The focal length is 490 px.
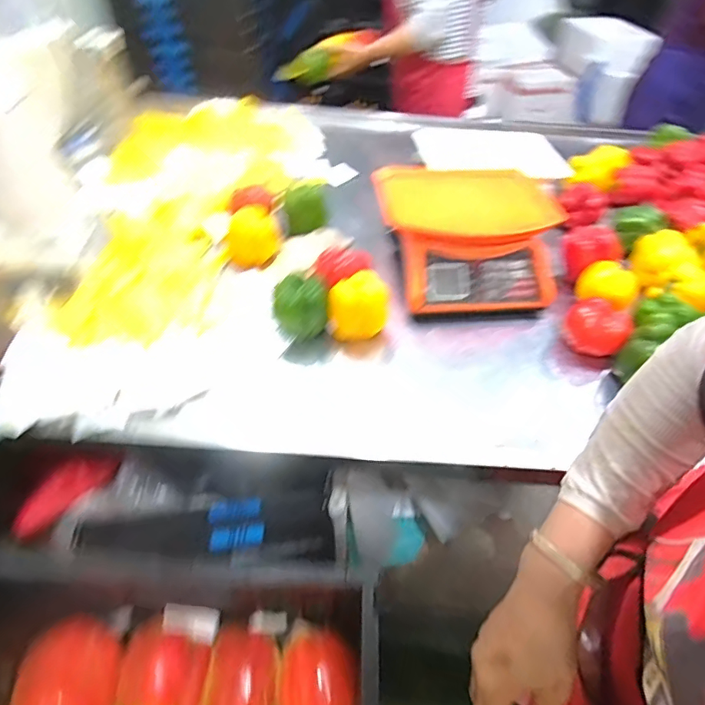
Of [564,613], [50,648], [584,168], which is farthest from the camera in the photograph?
[584,168]

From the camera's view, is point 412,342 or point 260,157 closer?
point 412,342

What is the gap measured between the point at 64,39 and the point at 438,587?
1315mm

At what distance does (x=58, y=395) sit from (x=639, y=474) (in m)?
0.619

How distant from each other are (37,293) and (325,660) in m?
0.616

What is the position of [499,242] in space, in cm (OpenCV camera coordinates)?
(23.3, -17.5, 77.1)

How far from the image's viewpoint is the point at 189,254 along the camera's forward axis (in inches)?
31.76

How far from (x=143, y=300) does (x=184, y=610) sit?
1.358ft

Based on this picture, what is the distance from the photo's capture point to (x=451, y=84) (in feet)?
4.577

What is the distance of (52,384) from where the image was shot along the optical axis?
0.602m

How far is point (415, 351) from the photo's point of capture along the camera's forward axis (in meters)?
0.766

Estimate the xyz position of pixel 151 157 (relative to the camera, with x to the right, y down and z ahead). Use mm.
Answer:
(-443, -431, 1072)

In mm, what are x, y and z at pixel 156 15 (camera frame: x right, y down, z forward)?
(-516, -885, 1278)

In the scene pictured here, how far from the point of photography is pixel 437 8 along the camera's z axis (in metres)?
1.270

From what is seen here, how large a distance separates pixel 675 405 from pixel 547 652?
0.630 feet

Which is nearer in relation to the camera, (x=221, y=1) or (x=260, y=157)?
(x=260, y=157)

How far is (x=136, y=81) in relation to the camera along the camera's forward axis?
1.173 metres

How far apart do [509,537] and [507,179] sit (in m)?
0.721

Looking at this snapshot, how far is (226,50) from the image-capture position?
149.0cm

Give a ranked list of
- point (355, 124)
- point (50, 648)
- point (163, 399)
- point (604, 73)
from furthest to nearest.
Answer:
point (604, 73) > point (355, 124) > point (163, 399) > point (50, 648)

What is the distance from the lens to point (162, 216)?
3.120ft

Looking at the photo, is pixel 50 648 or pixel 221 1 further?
pixel 221 1

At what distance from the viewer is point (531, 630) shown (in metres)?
0.346
